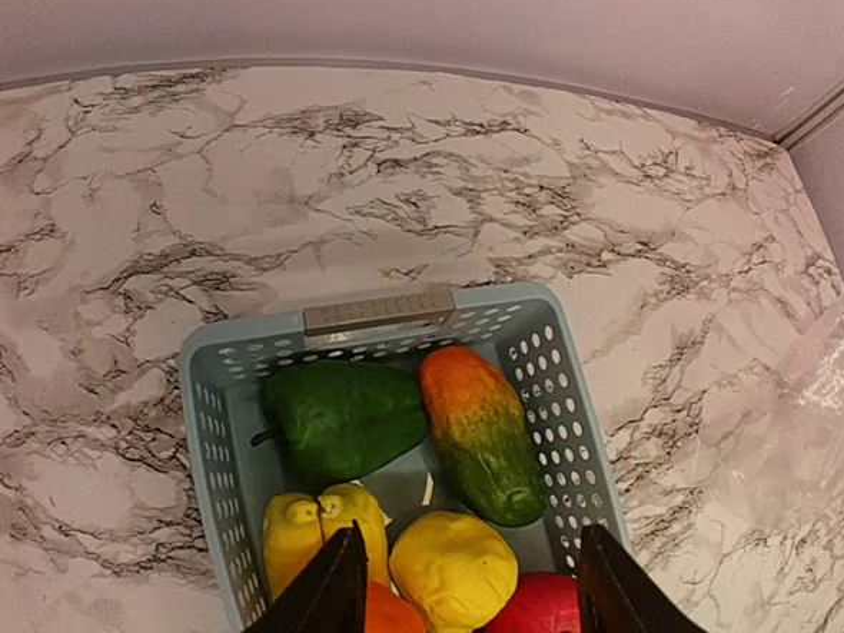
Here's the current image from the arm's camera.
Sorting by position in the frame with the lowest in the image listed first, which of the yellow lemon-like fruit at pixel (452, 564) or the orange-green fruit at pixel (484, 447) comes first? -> the yellow lemon-like fruit
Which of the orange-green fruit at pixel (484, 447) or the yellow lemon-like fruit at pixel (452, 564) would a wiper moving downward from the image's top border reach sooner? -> the orange-green fruit
